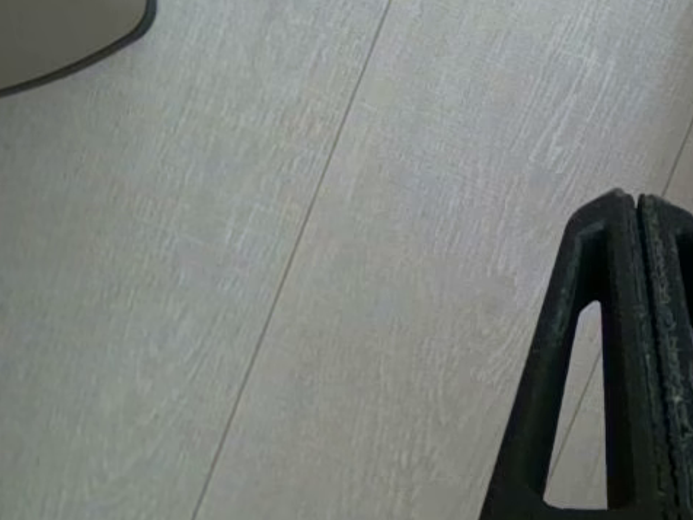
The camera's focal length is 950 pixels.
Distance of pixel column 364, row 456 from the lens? Looks like 24.5 inches.
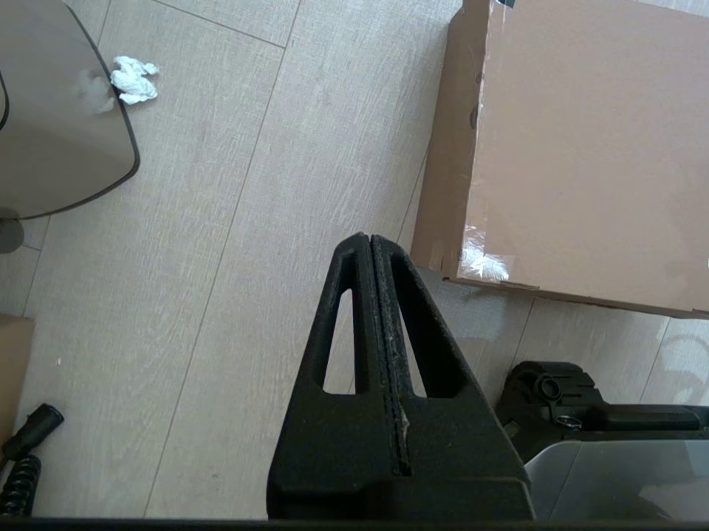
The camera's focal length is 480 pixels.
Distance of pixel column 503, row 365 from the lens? Looks like 25.4 inches.
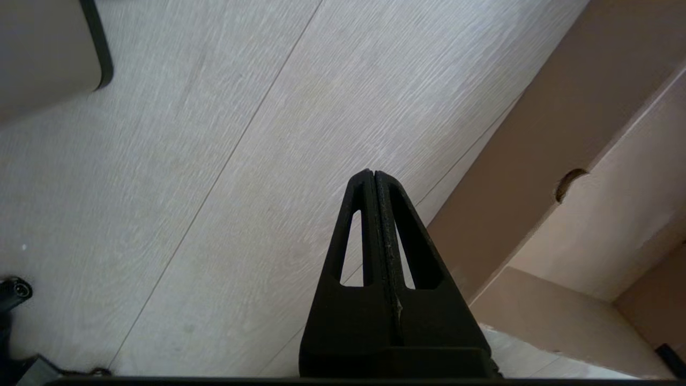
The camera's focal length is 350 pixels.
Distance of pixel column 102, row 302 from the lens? Looks like 19.0 inches.
